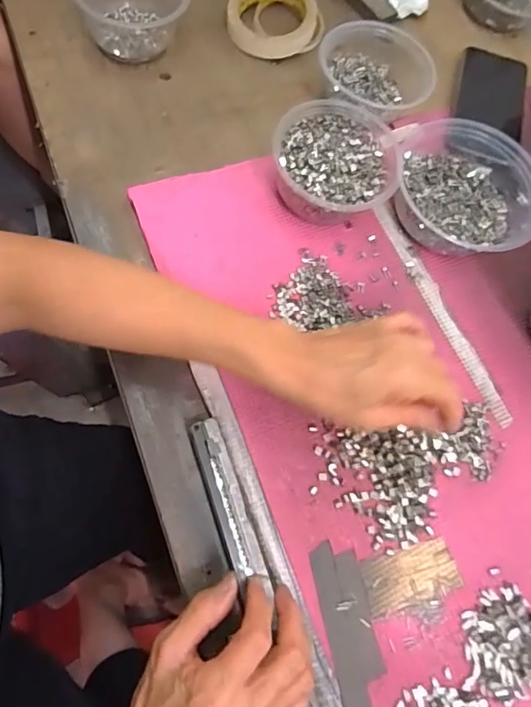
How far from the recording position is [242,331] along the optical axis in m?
0.353

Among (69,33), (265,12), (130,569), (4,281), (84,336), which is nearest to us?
(4,281)

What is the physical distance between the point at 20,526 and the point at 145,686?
0.899 ft

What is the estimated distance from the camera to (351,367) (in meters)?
0.350

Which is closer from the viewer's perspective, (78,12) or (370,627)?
(370,627)

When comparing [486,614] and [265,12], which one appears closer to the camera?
[486,614]

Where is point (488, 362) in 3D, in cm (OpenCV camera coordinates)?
(19.6, 0.6, 47.8)

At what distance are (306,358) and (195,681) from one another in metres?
0.203

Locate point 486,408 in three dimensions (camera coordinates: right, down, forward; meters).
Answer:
(0.186, 0.044, 0.461)

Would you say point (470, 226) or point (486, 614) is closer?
point (486, 614)

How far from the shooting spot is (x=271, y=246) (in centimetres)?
46.7

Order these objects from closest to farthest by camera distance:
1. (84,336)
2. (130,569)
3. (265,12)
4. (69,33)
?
(84,336), (69,33), (265,12), (130,569)

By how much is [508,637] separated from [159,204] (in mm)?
433

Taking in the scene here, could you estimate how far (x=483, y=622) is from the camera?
0.409m

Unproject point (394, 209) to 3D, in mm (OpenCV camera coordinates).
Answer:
(126, -143, 500)

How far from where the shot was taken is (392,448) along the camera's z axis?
426 millimetres

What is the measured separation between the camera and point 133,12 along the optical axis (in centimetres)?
51.0

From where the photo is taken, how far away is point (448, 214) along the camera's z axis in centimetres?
46.2

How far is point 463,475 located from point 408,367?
0.142m

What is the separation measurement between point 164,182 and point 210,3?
242 mm

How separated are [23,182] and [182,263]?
56.0cm

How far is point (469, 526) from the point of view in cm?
43.2

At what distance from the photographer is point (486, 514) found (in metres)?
0.438
